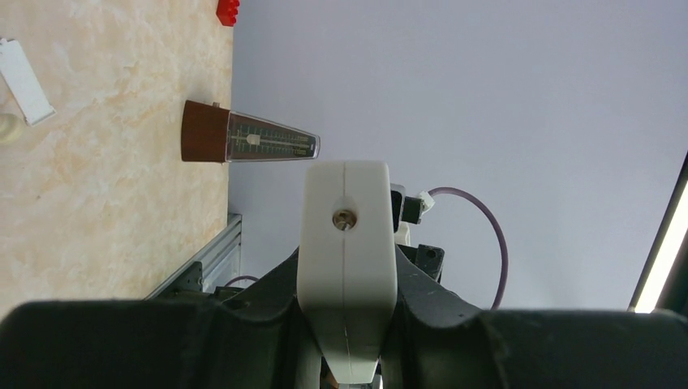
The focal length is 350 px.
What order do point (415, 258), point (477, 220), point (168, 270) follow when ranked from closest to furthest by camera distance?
1. point (415, 258)
2. point (168, 270)
3. point (477, 220)

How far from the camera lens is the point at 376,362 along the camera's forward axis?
109mm

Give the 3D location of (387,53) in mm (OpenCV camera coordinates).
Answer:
(76, -283, 703)

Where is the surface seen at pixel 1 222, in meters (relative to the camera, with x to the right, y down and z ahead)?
(-0.274, 0.022, 0.273)

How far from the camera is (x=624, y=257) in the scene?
0.779 m

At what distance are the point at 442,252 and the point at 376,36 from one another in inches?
21.64

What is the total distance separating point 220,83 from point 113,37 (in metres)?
0.268

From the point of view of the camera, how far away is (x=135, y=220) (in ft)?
1.451

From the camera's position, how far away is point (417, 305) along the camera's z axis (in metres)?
0.075

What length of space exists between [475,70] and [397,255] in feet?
2.251

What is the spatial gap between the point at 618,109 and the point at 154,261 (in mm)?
884

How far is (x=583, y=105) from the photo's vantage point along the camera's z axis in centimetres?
69.9

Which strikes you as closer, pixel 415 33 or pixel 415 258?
pixel 415 258

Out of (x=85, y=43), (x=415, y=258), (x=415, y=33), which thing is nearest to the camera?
(x=415, y=258)

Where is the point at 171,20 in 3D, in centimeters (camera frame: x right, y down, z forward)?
(-23.5, -23.0, 45.7)

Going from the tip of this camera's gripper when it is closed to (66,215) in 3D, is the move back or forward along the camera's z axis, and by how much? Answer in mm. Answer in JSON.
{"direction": "forward", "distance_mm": 184}

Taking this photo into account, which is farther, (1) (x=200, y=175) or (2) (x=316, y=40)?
(2) (x=316, y=40)

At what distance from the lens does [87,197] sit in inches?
14.02

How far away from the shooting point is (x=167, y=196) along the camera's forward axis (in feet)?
1.661

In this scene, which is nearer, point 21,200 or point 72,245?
point 21,200

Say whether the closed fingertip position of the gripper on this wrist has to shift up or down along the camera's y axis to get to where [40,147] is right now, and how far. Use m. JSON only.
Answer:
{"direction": "up", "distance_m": 0.059}

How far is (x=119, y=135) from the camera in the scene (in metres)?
0.390

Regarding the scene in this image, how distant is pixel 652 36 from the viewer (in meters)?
0.657

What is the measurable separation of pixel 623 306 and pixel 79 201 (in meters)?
1.056

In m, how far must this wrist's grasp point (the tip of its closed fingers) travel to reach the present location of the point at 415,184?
0.639

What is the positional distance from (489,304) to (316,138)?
59.6 cm

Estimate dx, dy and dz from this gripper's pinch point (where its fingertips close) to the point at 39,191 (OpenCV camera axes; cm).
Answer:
(-27.0, -2.2, 15.2)
